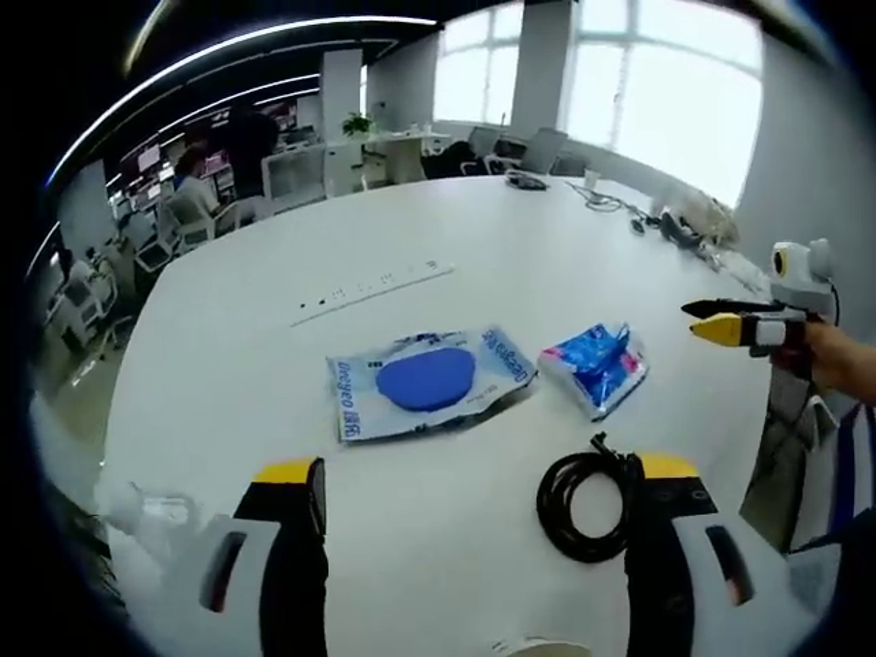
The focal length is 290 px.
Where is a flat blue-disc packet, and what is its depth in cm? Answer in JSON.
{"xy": [429, 382], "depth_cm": 30.3}
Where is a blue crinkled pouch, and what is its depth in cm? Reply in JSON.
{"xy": [596, 366], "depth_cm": 31.0}
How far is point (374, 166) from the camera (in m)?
4.15
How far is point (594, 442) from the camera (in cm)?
25.5
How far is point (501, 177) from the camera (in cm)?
107.3
